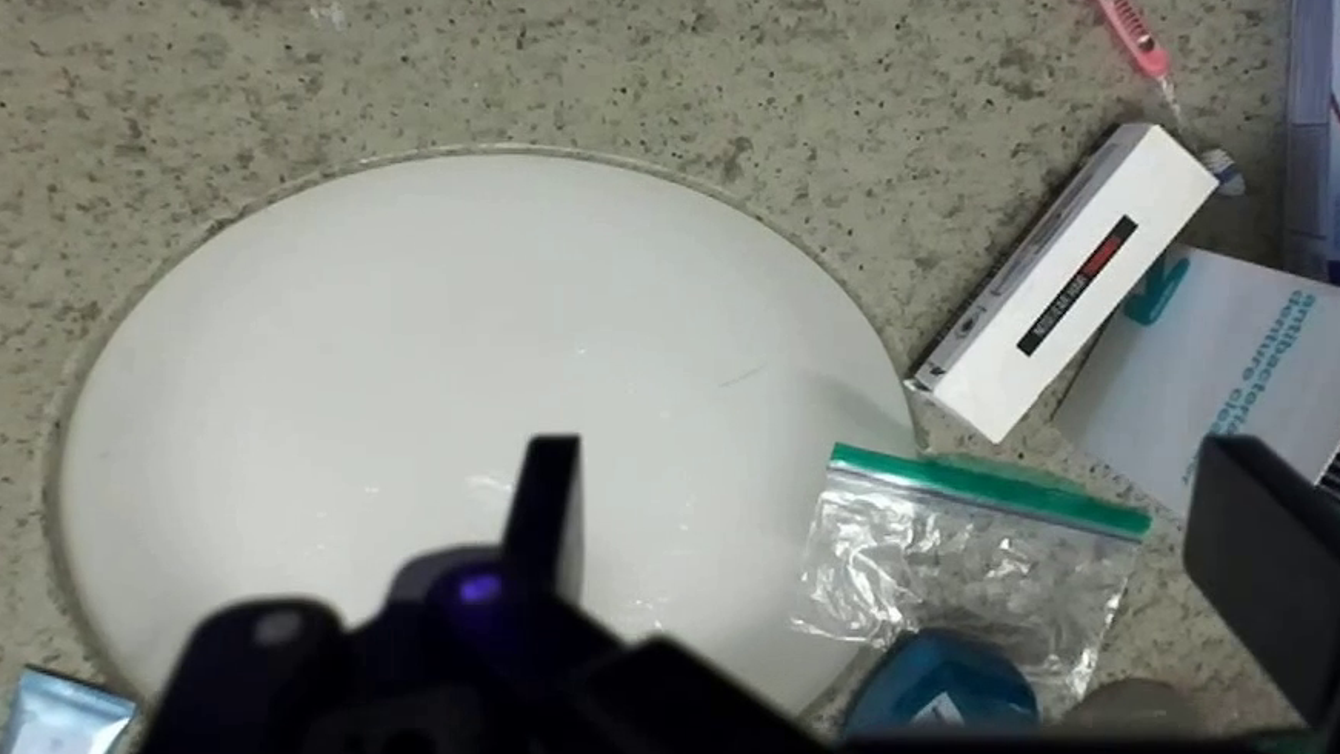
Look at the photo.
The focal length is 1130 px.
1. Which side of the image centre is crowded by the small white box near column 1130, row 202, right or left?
right
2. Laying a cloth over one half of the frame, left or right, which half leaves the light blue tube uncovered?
right
